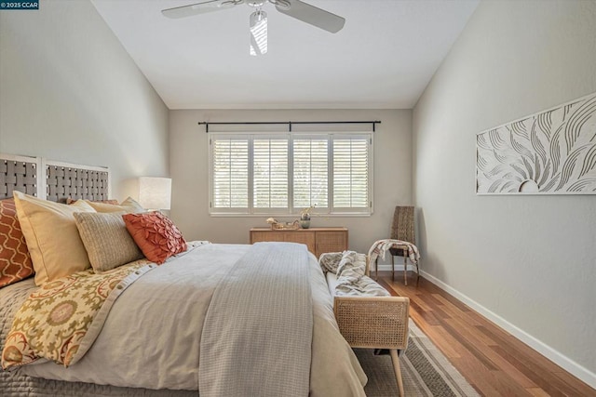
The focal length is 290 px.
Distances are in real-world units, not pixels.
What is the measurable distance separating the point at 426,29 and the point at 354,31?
0.79 metres

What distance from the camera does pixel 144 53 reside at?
3.51m

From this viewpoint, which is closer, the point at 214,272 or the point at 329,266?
the point at 214,272

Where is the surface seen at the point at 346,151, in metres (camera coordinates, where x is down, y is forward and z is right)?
(-0.75, 4.62, 0.77)

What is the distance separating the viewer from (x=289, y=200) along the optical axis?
182 inches

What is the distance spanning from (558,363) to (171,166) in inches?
192

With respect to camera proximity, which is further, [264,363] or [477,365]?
[477,365]

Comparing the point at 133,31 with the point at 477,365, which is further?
the point at 133,31

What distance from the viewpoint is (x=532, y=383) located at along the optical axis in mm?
1798

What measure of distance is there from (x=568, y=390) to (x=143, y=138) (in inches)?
181

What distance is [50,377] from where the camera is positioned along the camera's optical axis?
4.52ft

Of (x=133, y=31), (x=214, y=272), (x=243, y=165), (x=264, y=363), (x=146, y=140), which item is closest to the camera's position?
(x=264, y=363)

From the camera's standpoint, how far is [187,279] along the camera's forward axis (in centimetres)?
157

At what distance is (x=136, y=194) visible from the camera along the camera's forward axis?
358cm

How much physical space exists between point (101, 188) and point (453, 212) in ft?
12.7

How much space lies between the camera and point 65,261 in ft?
5.49

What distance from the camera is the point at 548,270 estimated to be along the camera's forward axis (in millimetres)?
2129

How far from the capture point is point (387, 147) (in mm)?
4633

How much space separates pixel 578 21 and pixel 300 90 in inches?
117

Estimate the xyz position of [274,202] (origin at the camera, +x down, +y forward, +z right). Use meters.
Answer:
(0.06, 4.62, -0.37)

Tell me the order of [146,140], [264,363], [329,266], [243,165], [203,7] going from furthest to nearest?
[243,165] → [146,140] → [329,266] → [203,7] → [264,363]

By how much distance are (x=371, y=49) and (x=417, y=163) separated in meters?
1.82

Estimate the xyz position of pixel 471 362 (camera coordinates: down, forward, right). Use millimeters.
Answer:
(1124, 2018, 1191)
